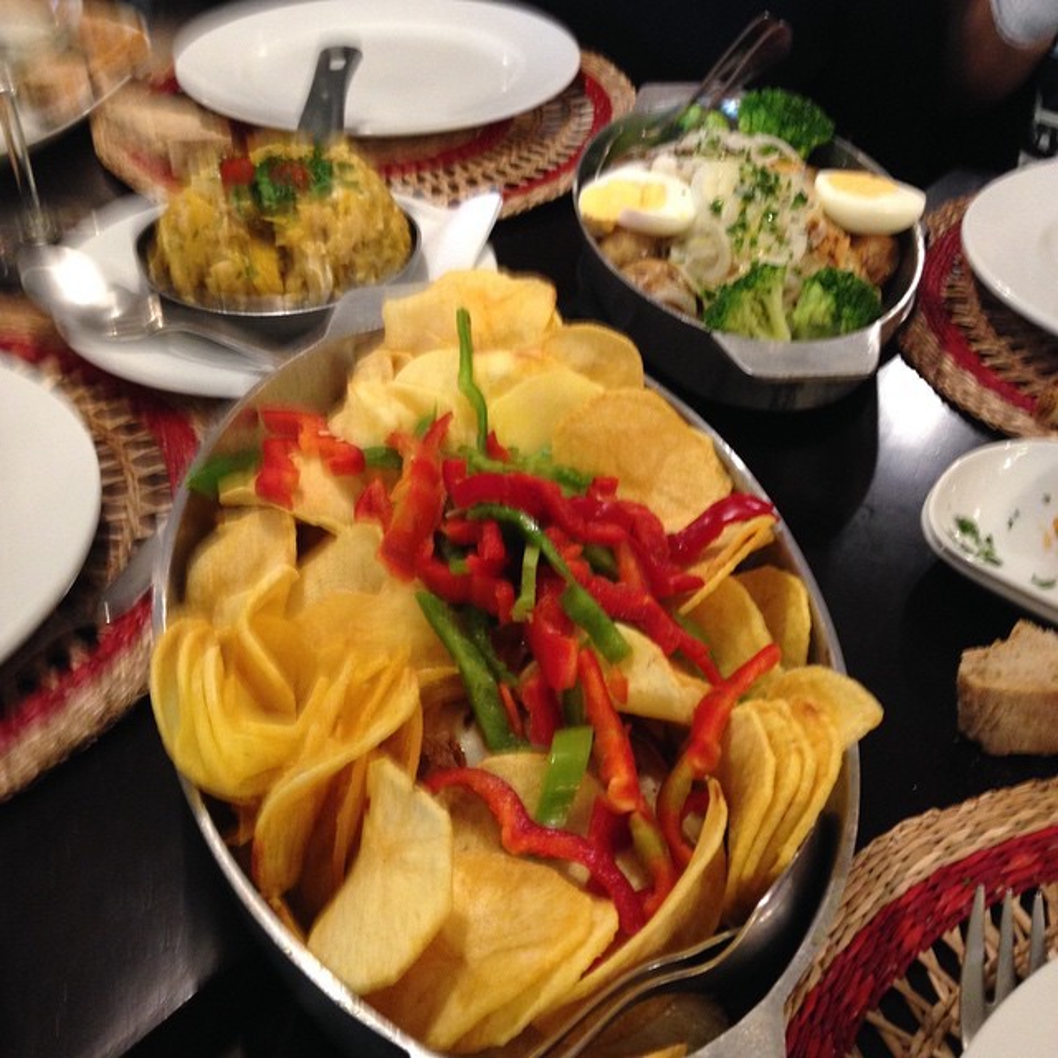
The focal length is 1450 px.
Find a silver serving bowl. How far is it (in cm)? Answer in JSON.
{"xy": [303, 966], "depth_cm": 49.8}
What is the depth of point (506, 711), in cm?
58.1
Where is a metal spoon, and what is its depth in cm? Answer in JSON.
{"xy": [124, 308], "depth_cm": 75.7}
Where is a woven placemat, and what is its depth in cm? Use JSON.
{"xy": [409, 166], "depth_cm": 98.4}
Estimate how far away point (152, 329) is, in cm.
75.0
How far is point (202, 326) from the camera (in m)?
0.753
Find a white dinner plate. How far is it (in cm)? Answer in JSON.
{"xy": [182, 347], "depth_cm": 75.5}
